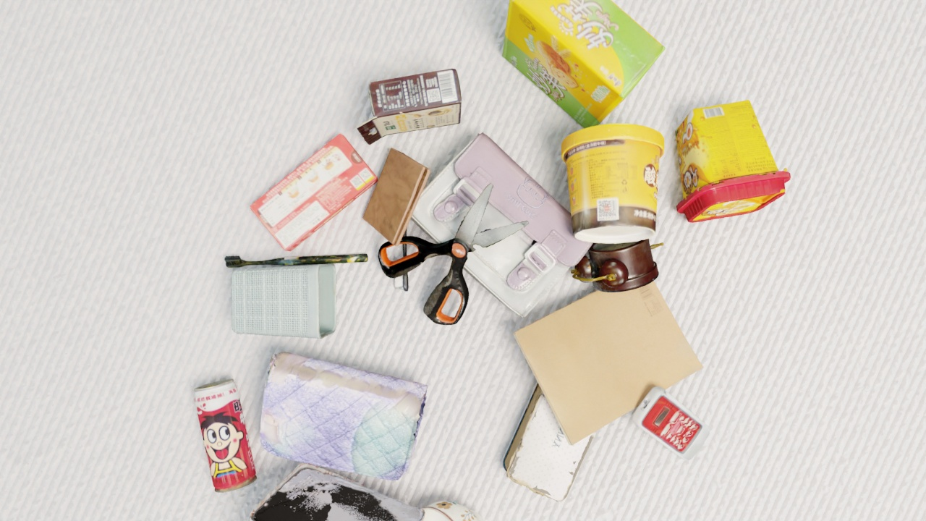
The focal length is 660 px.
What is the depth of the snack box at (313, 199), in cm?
85.8
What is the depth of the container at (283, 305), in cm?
83.0
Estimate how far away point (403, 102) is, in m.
0.79
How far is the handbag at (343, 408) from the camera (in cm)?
82.4
